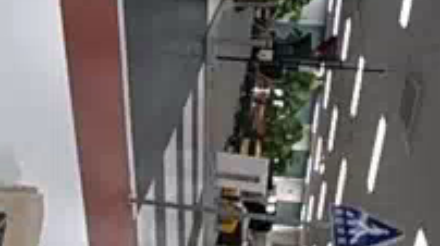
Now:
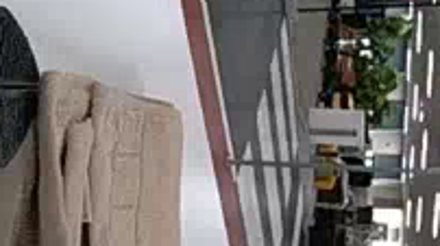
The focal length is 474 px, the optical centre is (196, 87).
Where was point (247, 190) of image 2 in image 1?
[146, 229]
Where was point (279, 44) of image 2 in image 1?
[196, 87]
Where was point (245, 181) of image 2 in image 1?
[144, 220]
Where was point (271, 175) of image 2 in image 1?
[172, 216]
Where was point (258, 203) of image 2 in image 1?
[156, 243]
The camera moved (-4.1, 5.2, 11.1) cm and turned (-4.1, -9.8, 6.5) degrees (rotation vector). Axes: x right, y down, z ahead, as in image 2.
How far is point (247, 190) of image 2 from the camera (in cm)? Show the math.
In image 1: (146, 229)
Lens distortion: small
Corrected for the turn = (146, 229) rotated by (4.1, 9.8, -6.5) degrees = (242, 193)
Parallax in x = 242 - 247 = -5 px, too small to triangulate
Depth ≈ 424.5 cm
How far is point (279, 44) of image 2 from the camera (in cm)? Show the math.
In image 1: (196, 87)
Lens distortion: small
Corrected for the turn = (196, 87) rotated by (4.1, 9.8, -6.5) degrees = (276, 48)
Parallax in y = 48 - 44 = 4 px, too small to triangulate
Depth ≈ 598.6 cm
